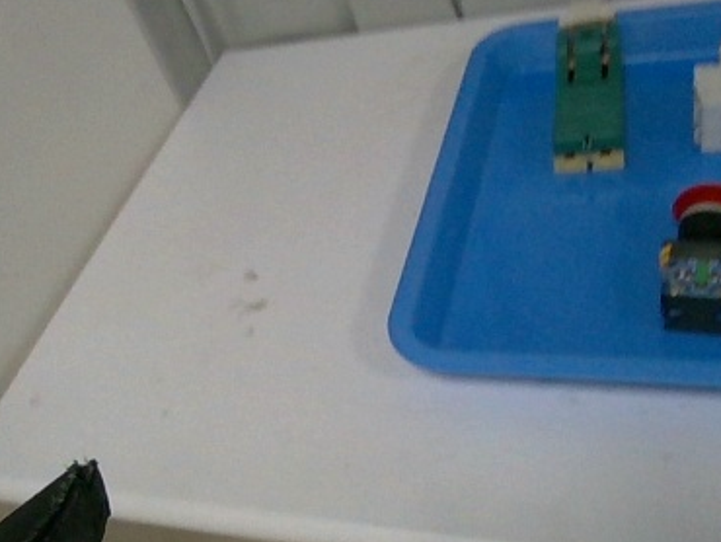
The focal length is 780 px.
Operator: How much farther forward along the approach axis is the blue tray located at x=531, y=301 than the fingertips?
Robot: 12.2 inches
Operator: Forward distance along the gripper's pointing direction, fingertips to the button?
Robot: 10.6 inches
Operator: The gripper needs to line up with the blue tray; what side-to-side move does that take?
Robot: Right: 4.0 inches
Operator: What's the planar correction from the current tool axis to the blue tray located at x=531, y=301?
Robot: Right: 4.0 inches, down: 5.8 inches
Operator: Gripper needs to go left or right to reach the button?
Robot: Right
